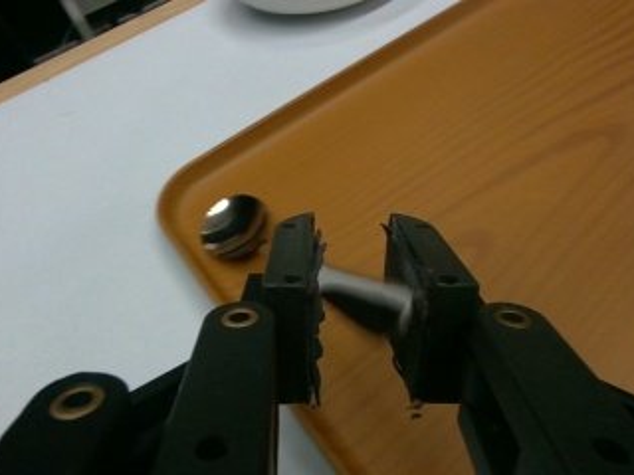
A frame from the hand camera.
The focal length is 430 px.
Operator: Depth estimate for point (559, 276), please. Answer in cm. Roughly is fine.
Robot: 18 centimetres
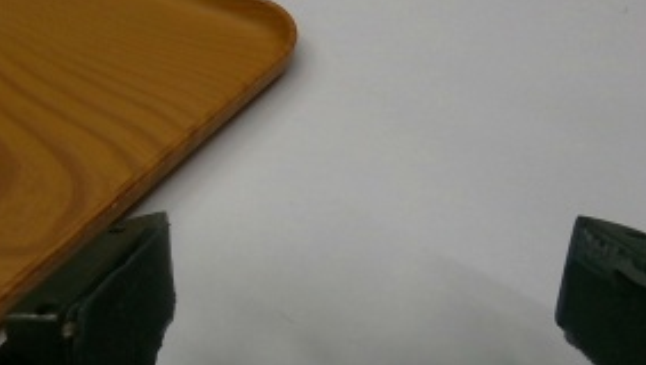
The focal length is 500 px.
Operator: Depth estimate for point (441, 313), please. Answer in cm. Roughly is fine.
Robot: 14 centimetres
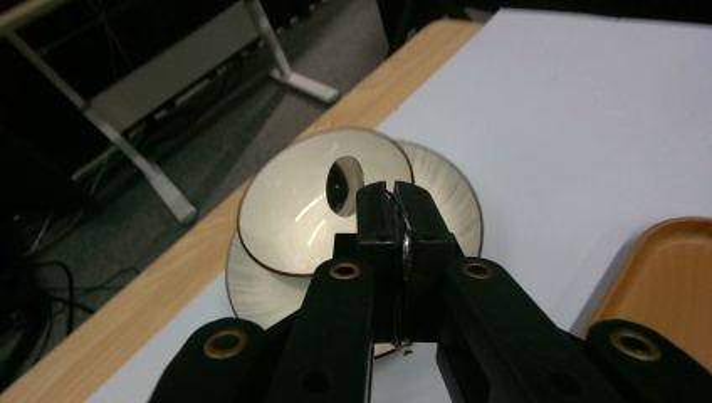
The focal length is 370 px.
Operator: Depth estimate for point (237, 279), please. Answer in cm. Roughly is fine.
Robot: 26 centimetres
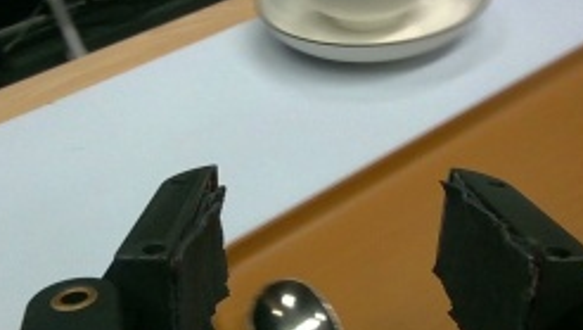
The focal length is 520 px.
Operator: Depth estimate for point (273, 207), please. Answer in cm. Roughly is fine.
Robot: 29 centimetres
